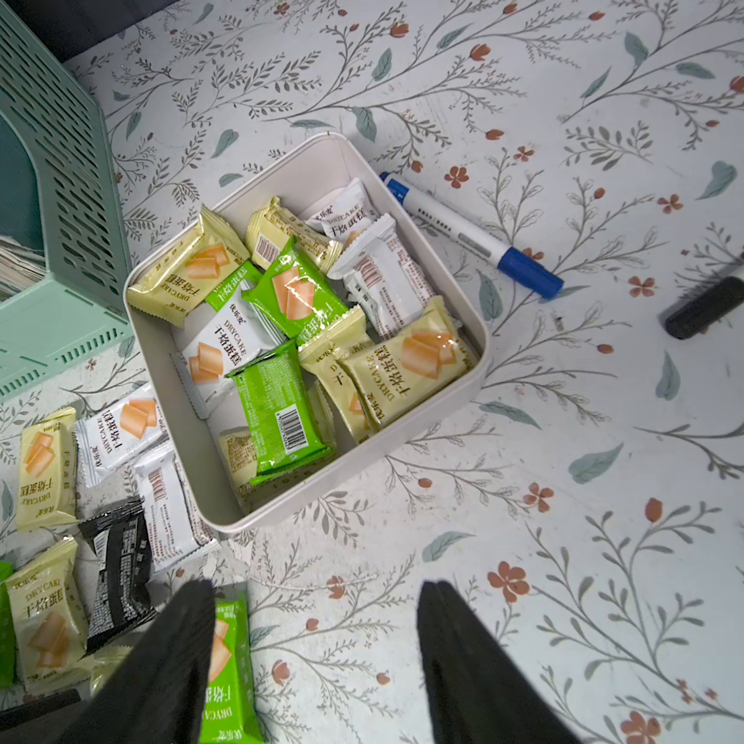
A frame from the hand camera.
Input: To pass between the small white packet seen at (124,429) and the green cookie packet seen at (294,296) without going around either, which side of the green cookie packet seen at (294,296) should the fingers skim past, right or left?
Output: left
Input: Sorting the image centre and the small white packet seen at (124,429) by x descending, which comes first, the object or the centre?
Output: the centre
